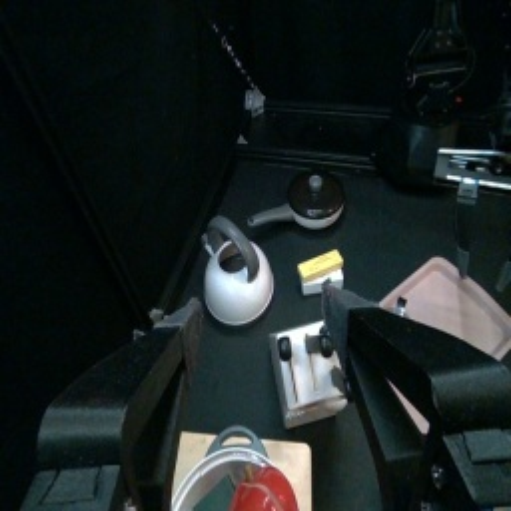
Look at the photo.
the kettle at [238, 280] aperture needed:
0.106 meters.
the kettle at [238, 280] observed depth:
0.493 meters.
